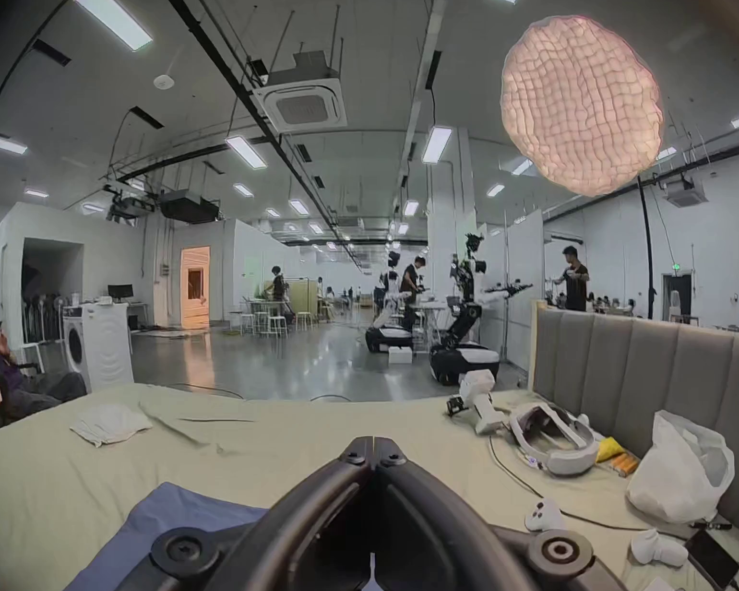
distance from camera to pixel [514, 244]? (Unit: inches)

117.4

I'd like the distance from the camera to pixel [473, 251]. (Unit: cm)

266.2

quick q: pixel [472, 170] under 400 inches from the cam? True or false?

True.

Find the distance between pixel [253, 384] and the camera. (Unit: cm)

250.9

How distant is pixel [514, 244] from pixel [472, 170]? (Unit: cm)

414.2

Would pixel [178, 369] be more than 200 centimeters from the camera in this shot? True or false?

True.

